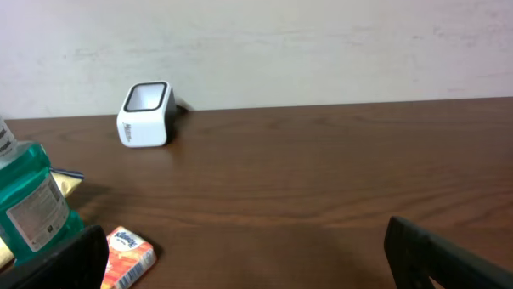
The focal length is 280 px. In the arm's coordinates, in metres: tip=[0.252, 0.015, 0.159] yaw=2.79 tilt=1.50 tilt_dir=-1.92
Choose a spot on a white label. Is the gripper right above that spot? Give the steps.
White label: pixel (37, 215)
Spot straight below the gripper: below the image
Error right in the image ≈ -0.204 m
Error up in the image ≈ 0.131 m
Image right, in the arm's axes = (cos(yaw), sin(yaw)) = (cos(2.79), sin(2.79)) = (-0.939, 0.344)
Image up, in the arm's axes = (-sin(yaw), cos(yaw)) = (-0.344, -0.939)
Move = error right × image right + error up × image up = -0.204 × (-0.939, 0.344) + 0.131 × (-0.344, -0.939) = (0.146, -0.193) m
Goal = tip + move = (0.252, 0.015) + (0.146, -0.193) = (0.398, -0.178) m
Distance to move = √(0.146² + (-0.193)²) = 0.242 m
Lined up (within 0.02 m)? 0.242 ≥ 0.02, so no
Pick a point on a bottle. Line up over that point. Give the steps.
Bottle: pixel (17, 197)
Spot straight below the gripper: below the image
Error right in the image ≈ -0.206 m
Error up in the image ≈ 0.124 m
Image right, in the arm's axes = (cos(yaw), sin(yaw)) = (cos(2.79), sin(2.79)) = (-0.939, 0.344)
Image up, in the arm's axes = (-sin(yaw), cos(yaw)) = (-0.344, -0.939)
Move = error right × image right + error up × image up = -0.206 × (-0.939, 0.344) + 0.124 × (-0.344, -0.939) = (0.151, -0.187) m
Goal = tip + move = (0.252, 0.015) + (0.151, -0.187) = (0.403, -0.172) m
Distance to move = √(0.151² + (-0.187)²) = 0.240 m
Lined up to begin with (within 0.02 m)? 0.240 ≥ 0.02, so no
